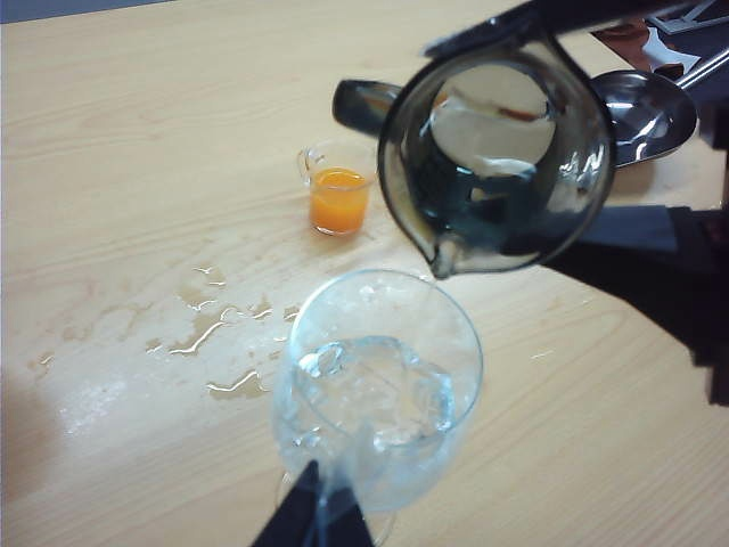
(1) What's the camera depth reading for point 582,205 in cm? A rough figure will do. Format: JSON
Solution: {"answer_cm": 14}
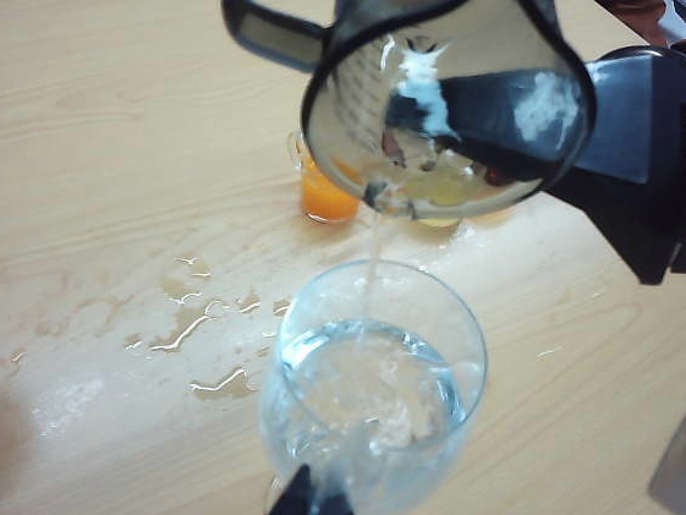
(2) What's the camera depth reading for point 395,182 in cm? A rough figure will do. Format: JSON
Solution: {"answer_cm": 14}
